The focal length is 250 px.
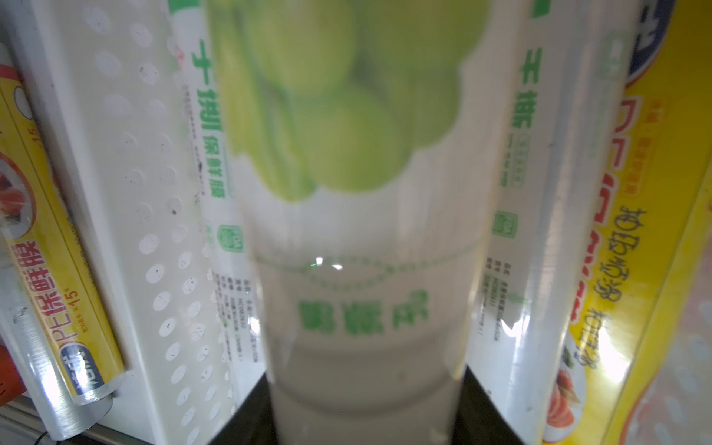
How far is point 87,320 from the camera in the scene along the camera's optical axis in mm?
230

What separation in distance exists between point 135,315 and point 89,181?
0.201 ft

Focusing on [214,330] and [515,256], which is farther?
[214,330]

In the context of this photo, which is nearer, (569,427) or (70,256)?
(569,427)

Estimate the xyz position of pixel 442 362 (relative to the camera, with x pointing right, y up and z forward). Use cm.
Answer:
(2.2, -3.5, 6.6)

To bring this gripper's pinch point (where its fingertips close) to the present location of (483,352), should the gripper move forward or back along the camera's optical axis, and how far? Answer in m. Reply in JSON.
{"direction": "forward", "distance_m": 0.028}

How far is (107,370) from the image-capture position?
246 mm

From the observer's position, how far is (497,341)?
0.119 m

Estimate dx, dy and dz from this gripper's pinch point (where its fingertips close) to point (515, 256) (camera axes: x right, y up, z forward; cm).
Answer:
(6.7, 3.5, 1.2)

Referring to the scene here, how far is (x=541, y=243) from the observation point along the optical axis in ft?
0.339

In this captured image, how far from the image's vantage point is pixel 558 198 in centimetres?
9.9

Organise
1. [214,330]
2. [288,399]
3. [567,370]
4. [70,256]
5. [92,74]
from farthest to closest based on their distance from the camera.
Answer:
1. [70,256]
2. [214,330]
3. [567,370]
4. [92,74]
5. [288,399]

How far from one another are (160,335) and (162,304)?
1.6 centimetres

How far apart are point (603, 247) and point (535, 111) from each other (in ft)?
0.211

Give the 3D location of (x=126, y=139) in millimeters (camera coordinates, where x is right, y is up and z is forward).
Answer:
(-104, 33, 111)

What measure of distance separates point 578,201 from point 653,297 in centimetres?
4.8

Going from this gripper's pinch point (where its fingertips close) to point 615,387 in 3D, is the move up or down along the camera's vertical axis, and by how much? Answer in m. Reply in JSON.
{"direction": "down", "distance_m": 0.021}

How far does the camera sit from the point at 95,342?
23.6 cm

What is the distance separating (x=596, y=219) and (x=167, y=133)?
8.00 inches

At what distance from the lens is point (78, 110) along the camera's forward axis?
0.320 feet

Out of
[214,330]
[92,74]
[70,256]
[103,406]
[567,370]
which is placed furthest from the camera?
[103,406]

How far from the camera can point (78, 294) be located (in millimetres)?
222

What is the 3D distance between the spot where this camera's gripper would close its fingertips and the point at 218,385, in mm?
132

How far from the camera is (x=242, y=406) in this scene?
6.9 centimetres

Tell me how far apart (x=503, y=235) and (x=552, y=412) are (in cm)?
10.1

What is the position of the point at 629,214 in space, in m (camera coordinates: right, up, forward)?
(0.108, 0.002, 0.099)

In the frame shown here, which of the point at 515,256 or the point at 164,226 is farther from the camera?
the point at 164,226
